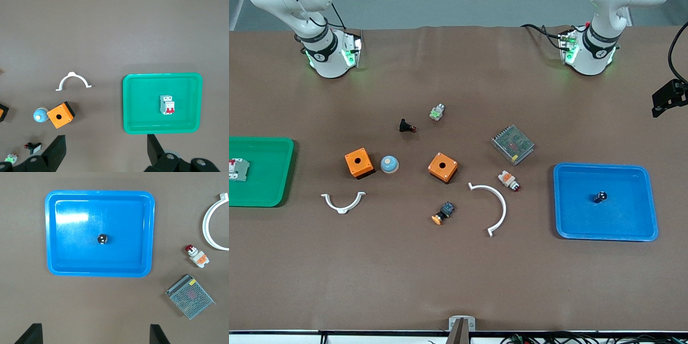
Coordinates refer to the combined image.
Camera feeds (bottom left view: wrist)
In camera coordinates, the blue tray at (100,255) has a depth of 61 cm.
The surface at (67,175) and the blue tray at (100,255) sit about 27 cm from each other.
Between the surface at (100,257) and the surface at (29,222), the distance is 26 cm.
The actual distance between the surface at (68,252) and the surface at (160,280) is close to 32 cm.
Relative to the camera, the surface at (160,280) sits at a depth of 62 cm.
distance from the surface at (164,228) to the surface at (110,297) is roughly 29 cm
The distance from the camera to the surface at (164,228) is 60 cm.
